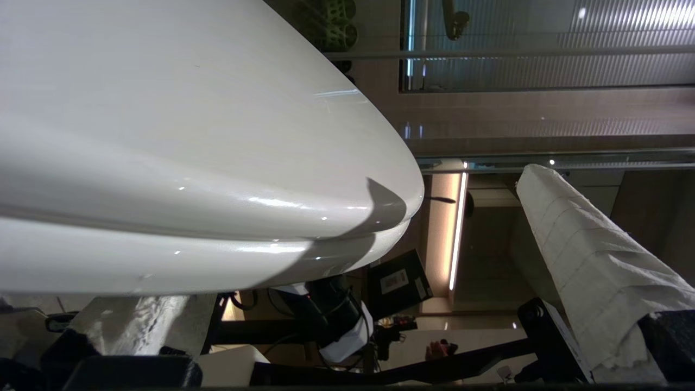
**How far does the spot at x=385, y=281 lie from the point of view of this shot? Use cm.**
112.9

